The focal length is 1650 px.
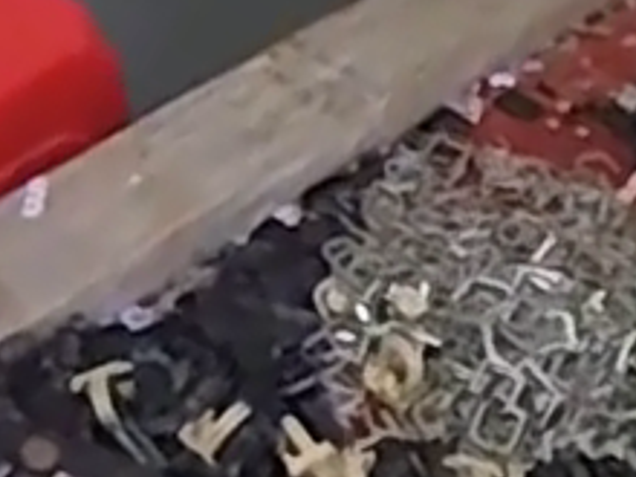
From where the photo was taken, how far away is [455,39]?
788 millimetres

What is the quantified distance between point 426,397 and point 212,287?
107 mm

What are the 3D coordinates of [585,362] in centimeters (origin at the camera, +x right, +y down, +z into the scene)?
(10.4, 4.8, 63.7)

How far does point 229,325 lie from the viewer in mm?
671

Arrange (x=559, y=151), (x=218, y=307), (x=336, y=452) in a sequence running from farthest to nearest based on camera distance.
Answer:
(x=559, y=151)
(x=218, y=307)
(x=336, y=452)

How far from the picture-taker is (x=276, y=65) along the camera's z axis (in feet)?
2.48

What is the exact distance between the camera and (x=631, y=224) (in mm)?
735

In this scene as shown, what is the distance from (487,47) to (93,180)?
0.700ft

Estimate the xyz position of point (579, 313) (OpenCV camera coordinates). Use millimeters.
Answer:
(103, 30, 648)

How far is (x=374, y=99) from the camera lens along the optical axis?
0.74 m

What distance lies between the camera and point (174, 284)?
686mm

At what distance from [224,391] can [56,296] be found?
0.251ft

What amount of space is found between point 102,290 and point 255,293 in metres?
0.07

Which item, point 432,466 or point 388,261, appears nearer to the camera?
point 432,466

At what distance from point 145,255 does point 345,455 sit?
0.12m

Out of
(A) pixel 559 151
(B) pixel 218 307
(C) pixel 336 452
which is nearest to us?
(C) pixel 336 452

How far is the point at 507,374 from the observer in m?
0.63

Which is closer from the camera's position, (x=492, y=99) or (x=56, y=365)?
(x=56, y=365)

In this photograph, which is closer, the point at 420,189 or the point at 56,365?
the point at 56,365

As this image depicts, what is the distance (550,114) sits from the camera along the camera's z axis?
80.1 cm

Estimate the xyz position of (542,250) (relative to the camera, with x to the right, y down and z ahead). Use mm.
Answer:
(94, 5, 690)

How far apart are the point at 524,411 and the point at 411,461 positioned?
0.05m

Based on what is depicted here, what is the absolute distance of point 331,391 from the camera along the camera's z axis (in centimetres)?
64.7
